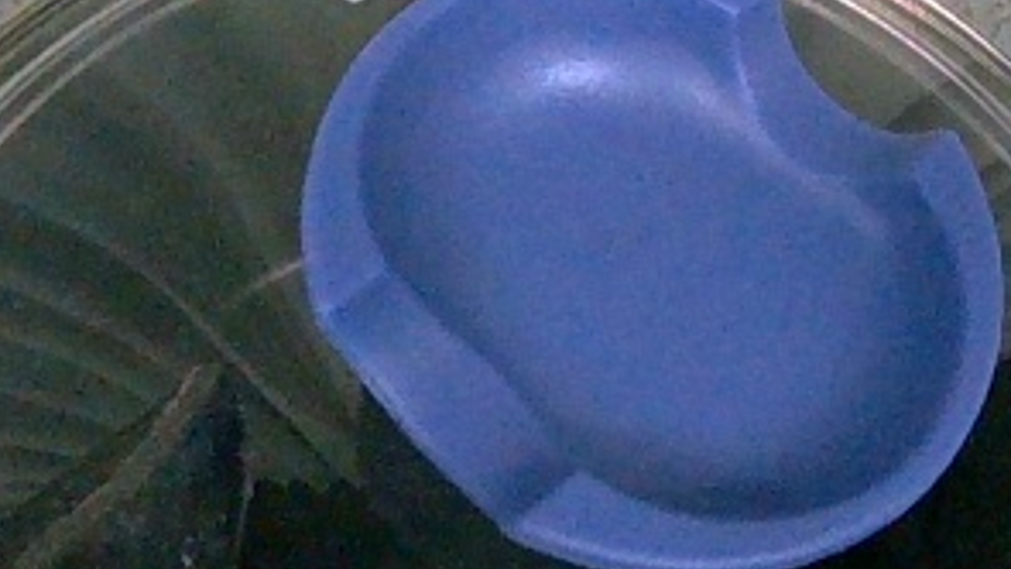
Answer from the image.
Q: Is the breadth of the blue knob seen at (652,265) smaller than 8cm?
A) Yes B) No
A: A
